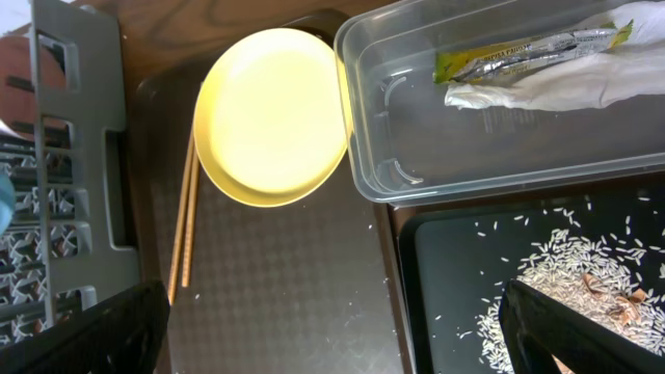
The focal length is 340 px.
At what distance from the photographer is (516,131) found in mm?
284

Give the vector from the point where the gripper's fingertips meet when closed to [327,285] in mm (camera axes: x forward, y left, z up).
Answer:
(242, 1, -65)

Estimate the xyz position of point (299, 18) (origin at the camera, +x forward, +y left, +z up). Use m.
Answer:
(0.360, 0.032, 0.179)

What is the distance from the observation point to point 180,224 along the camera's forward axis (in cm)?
39.6

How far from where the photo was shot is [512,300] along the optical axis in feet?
0.29

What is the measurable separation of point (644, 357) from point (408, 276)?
0.26 metres

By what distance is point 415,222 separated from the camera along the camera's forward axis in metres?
0.31

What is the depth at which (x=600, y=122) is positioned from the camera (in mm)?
265

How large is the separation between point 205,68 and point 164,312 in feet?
1.19

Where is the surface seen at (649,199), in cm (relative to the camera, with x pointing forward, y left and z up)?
(25.4, -24.3, -1.1)

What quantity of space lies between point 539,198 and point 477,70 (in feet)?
0.39

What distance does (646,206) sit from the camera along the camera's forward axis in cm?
25.4

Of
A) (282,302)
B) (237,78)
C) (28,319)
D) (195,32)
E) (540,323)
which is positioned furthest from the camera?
(28,319)

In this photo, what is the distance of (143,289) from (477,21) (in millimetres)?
285

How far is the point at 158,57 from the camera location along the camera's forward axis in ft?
1.40

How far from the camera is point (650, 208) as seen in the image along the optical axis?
25.3 centimetres

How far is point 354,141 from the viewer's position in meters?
0.23

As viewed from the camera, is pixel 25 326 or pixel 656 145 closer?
pixel 656 145

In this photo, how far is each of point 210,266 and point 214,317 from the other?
0.187ft

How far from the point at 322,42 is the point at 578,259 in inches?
11.52

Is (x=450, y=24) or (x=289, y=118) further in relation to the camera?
(x=289, y=118)

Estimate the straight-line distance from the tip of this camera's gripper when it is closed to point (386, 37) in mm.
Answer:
226

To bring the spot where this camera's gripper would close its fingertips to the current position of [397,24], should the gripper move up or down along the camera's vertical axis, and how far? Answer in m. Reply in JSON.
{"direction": "up", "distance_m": 0.151}

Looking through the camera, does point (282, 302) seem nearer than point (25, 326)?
Yes

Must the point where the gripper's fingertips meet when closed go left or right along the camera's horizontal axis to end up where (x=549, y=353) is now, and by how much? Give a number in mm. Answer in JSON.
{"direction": "right", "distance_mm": 51}

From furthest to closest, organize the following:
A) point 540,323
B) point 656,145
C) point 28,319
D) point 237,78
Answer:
point 28,319, point 237,78, point 656,145, point 540,323

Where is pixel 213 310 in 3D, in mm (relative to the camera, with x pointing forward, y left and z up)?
(380, 131, -141)
